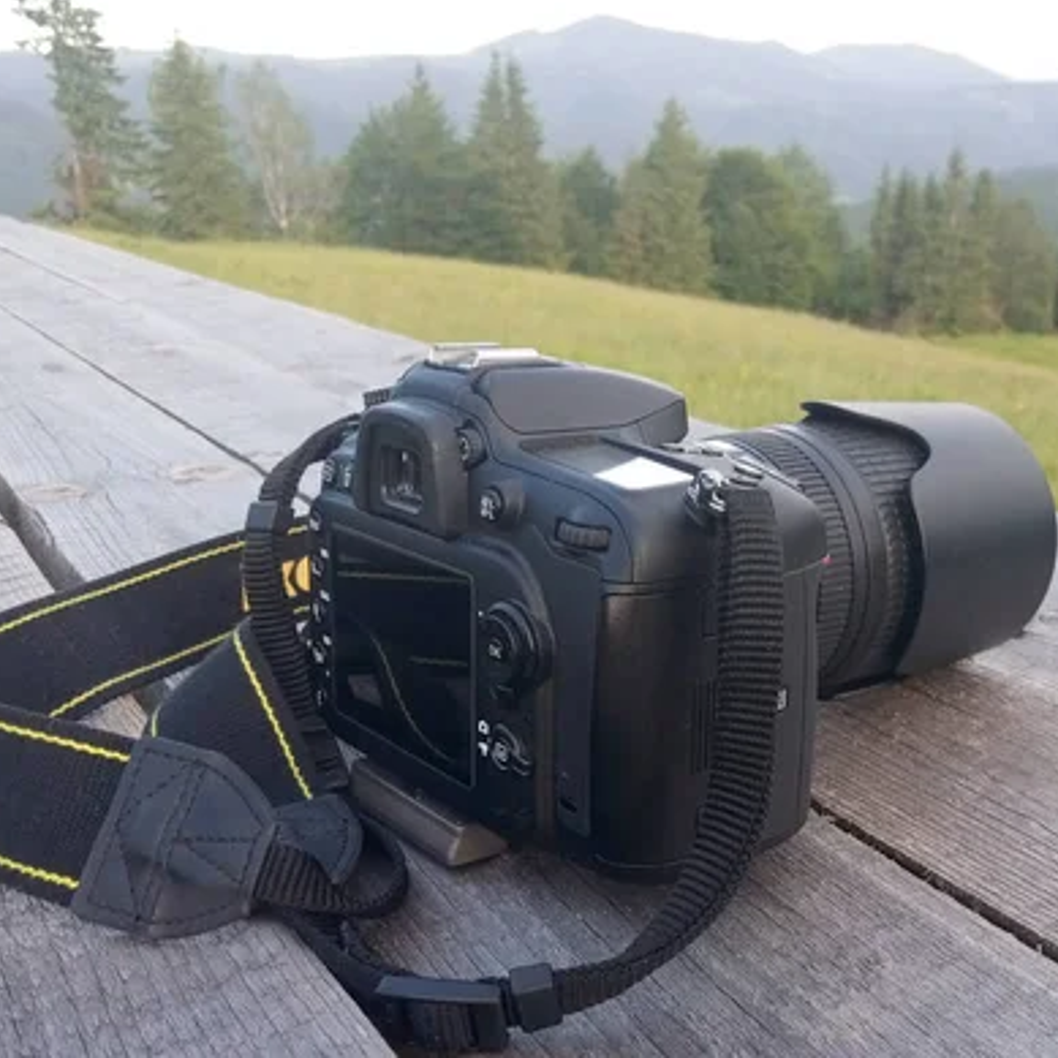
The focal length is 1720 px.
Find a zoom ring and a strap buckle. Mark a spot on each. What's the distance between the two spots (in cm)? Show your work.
Zoom ring: pixel (893, 520), depth: about 54.8 cm
Strap buckle: pixel (455, 996), depth: about 38.8 cm
Gap in the image plane: about 15.8 cm
Depth gap = 54.8 - 38.8 = 16.0 cm
Distance = sqrt(gap in the image plane^2 + depth gap^2) = sqrt(15.8^2 + 16.0^2) = 22.5 cm
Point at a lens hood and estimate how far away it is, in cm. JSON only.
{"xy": [966, 526], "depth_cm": 54.9}
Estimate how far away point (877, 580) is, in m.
0.535
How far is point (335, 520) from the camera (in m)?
0.494
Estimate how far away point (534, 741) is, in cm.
43.8
